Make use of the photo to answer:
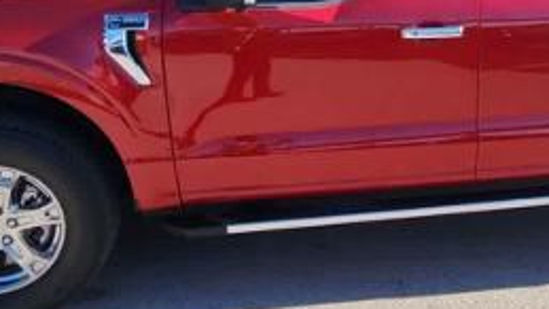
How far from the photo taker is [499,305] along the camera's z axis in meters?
3.38

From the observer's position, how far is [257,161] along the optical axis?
3.36 metres

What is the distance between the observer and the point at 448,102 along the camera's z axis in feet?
11.0

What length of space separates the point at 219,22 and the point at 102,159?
2.77ft

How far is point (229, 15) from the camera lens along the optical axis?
10.4 feet

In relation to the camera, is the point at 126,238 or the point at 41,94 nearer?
the point at 41,94

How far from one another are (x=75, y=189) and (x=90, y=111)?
0.34m

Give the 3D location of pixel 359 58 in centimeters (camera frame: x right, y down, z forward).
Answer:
(37, -41, 324)

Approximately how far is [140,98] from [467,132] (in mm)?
1430

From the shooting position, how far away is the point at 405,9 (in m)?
3.21

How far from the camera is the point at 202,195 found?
345cm

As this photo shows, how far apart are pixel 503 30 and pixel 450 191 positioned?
0.89 metres

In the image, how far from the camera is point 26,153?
3276 mm

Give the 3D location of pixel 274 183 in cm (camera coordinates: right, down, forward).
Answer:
(1, 12, 342)

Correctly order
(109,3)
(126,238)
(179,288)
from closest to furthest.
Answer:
(109,3), (179,288), (126,238)

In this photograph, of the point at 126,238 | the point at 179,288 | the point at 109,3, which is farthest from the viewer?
the point at 126,238

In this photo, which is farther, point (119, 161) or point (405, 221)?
point (405, 221)

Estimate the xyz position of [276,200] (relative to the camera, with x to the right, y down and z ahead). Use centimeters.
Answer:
(2, 20, 358)

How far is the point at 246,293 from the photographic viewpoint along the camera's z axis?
3675mm

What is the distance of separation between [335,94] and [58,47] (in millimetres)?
1136

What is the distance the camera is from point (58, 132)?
3.38m

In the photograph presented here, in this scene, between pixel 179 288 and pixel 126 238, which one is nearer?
pixel 179 288

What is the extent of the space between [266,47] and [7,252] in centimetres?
137
